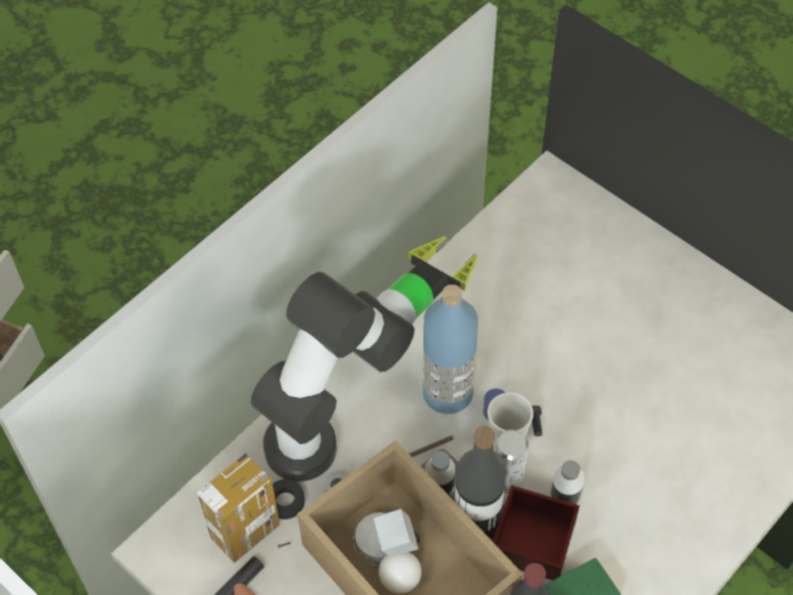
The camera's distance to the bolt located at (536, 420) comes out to 2.37 metres.
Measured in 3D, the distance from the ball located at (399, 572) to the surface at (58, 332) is 1.62 metres.
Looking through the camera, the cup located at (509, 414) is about 2.34 metres away.
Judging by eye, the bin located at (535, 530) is 2.28 metres from the camera.
